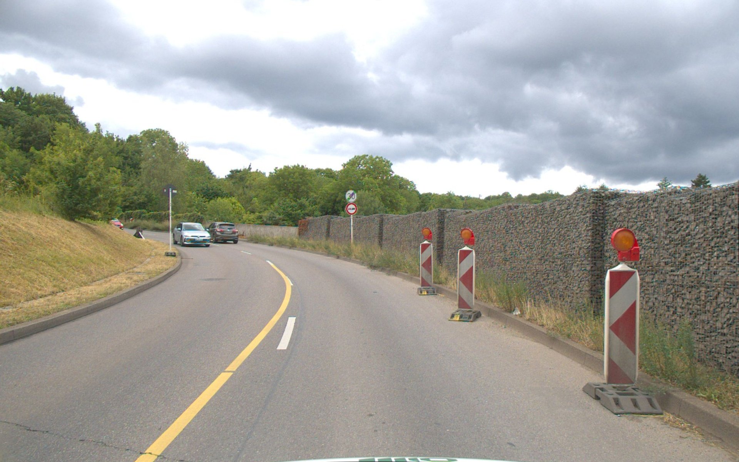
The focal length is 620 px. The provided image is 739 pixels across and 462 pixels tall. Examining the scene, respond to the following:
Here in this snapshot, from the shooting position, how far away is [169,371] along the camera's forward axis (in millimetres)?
6748

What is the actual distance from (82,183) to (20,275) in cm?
1125

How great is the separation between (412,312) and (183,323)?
4.16 metres

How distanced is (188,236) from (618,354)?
125ft

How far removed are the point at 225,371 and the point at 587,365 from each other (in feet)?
13.5

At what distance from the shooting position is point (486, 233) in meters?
15.3

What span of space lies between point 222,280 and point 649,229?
13247mm

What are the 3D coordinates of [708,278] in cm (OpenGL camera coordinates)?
(364, -54, -680)

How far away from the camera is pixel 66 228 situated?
2073cm

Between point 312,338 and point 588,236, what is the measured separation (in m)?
4.61

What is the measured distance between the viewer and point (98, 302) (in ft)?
38.7

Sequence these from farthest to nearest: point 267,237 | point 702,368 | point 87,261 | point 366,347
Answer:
point 267,237, point 87,261, point 366,347, point 702,368

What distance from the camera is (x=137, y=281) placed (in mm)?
16077

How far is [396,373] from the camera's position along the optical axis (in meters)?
6.88

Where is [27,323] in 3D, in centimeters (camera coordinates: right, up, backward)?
(-512, -136, -915)

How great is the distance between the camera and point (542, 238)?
1178 cm

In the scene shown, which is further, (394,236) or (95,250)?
(394,236)

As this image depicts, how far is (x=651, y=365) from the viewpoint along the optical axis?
20.3 feet

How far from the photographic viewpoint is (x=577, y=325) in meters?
8.89

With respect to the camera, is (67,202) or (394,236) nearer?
(67,202)

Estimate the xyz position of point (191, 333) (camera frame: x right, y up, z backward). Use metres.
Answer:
(-2.75, -1.51, -9.28)

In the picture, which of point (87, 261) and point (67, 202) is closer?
point (87, 261)

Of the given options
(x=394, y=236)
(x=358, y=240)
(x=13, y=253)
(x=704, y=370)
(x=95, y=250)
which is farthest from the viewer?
(x=358, y=240)
